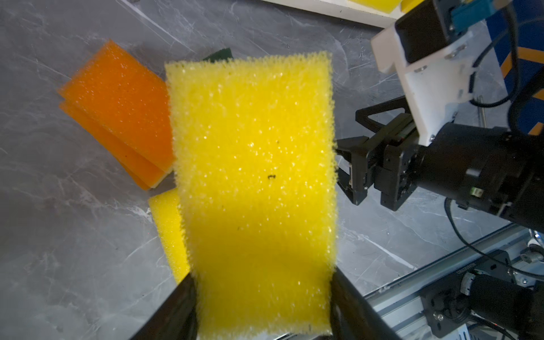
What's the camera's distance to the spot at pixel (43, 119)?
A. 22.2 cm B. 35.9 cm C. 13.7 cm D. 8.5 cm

A.

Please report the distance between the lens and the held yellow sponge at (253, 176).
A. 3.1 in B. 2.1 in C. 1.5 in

A.

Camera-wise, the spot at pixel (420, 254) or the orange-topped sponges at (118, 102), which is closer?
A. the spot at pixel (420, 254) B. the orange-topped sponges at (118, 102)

B.

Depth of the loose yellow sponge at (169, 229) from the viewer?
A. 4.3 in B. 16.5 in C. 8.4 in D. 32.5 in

C.

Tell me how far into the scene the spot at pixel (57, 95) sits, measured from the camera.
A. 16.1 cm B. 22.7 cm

B.

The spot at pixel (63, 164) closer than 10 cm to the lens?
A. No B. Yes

A.

